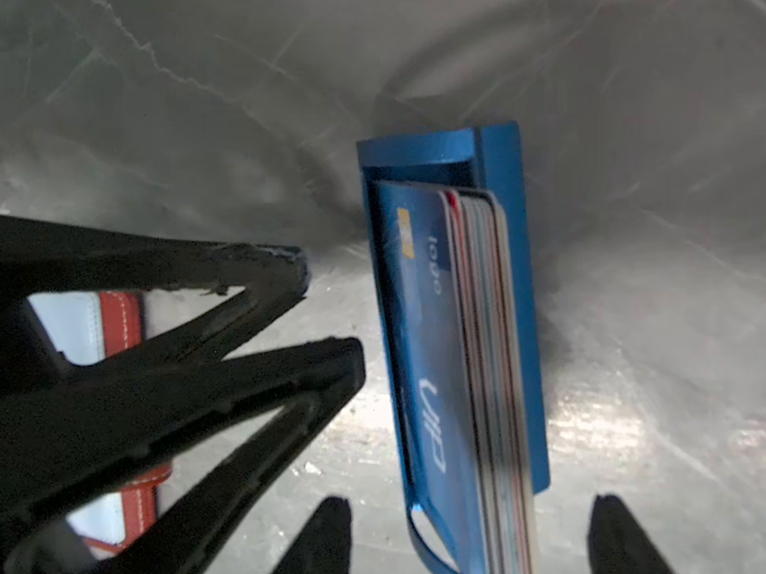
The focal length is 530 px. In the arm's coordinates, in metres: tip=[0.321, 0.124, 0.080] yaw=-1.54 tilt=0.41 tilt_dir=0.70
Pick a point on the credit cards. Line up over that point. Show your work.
Credit cards: at (485, 375)
Where the gripper would land: (478, 468)
Gap right in the image: about 0.002 m
Gap up in the image: about 0.019 m
Image right, in the arm's axes = (cos(yaw), sin(yaw)) = (cos(-1.54), sin(-1.54)) = (0.031, -1.000)
Image up, in the arm's axes = (-sin(yaw), cos(yaw)) = (1.000, 0.031)
Move = gap right * image right + gap up * image up = 0.002 * (0.031, -1.000) + 0.019 * (1.000, 0.031) = (0.019, -0.001) m
Goal = tip + move = (0.321, 0.124) + (0.019, -0.001) = (0.340, 0.123) m
Distance to move = sqrt(0.019^2 + (-0.001)^2) = 0.019 m
Lined up before moving (within 0.02 m)? 0.019 < 0.02, so yes
